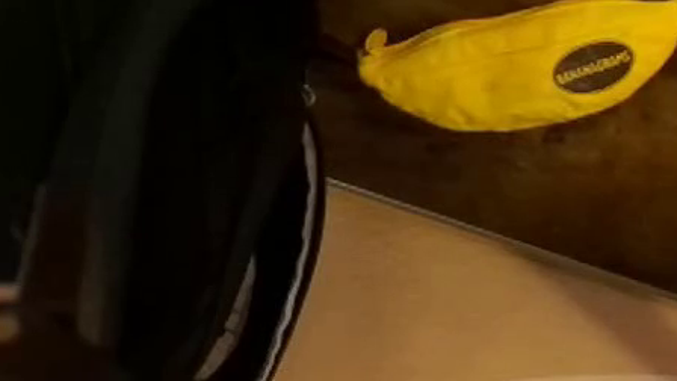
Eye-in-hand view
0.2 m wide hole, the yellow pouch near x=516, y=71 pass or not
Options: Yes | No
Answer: Yes
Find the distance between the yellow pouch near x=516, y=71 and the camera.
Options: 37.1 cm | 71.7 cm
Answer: 71.7 cm
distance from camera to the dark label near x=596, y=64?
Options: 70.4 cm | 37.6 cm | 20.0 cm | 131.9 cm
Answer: 70.4 cm
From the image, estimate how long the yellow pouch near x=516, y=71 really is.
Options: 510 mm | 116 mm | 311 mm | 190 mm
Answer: 190 mm
